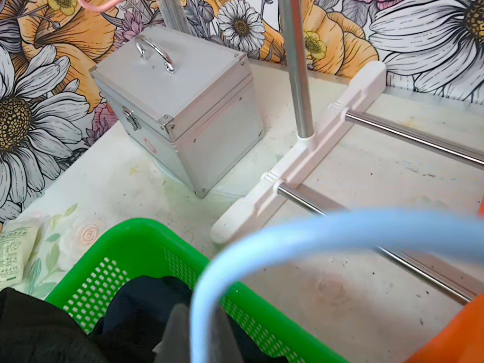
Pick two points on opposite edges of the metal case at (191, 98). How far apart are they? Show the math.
True size ≈ 27.5 cm
Edges: (131, 40), (246, 151)
Size in pixels = √((246 − 131)² + (151 − 40)²) = 160 px
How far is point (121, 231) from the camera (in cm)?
40.4
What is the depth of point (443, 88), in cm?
50.4
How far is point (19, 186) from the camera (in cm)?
66.2
